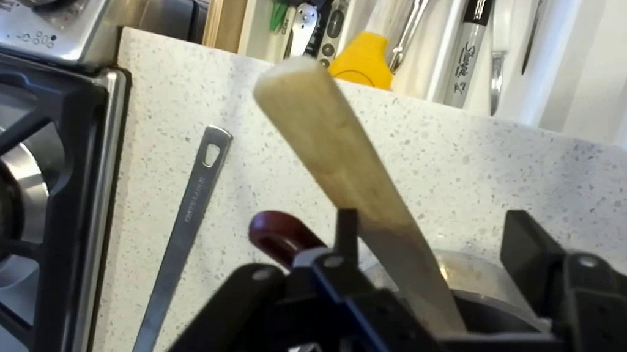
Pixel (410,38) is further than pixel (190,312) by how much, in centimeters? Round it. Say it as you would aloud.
Seven centimetres
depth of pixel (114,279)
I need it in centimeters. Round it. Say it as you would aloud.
Thirty-eight centimetres
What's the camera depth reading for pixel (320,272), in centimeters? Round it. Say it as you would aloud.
Twelve centimetres
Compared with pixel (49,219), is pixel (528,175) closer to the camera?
Yes
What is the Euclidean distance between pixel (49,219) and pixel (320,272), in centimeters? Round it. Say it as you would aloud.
Thirty centimetres
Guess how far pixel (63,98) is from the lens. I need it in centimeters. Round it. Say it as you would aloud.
Thirty-two centimetres
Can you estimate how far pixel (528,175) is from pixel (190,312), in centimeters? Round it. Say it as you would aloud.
Twenty-eight centimetres
